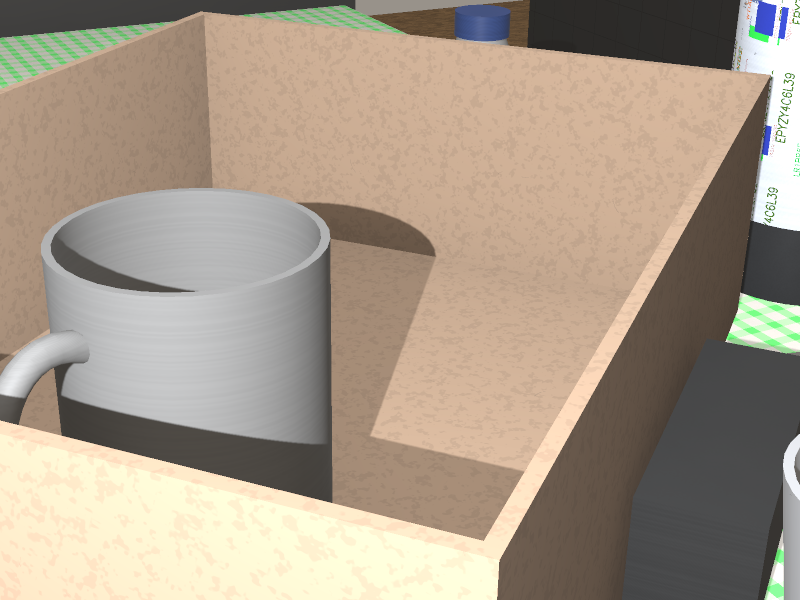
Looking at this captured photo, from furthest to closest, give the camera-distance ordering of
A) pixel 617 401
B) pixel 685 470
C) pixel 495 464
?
pixel 495 464 → pixel 685 470 → pixel 617 401

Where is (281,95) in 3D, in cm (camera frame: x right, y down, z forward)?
(-6.3, -10.9, 68.4)

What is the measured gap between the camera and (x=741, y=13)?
0.626 metres

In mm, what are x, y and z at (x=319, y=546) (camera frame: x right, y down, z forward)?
(-17, 52, 268)

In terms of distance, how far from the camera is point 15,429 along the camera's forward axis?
293 millimetres

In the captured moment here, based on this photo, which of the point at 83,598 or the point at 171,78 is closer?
the point at 83,598

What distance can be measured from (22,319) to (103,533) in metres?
0.311

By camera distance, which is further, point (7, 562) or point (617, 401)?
point (617, 401)

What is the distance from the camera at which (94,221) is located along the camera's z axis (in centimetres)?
43.2

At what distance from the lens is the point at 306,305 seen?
394 millimetres

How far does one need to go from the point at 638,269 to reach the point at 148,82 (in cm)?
26.4

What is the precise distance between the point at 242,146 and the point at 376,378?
0.202m

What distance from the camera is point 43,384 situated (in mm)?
553

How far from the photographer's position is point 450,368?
572 mm

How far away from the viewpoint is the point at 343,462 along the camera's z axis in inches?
19.67

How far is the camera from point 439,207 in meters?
0.674

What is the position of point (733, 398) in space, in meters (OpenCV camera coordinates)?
(0.117, 0.035, 0.450)

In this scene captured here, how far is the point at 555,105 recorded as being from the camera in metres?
0.628

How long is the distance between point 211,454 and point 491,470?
141mm

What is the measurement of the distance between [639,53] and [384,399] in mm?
785

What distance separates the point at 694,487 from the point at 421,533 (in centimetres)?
16.5

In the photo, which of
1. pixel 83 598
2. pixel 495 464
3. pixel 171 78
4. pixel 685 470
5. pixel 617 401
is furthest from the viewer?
pixel 171 78

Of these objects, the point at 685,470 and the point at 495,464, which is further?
the point at 495,464
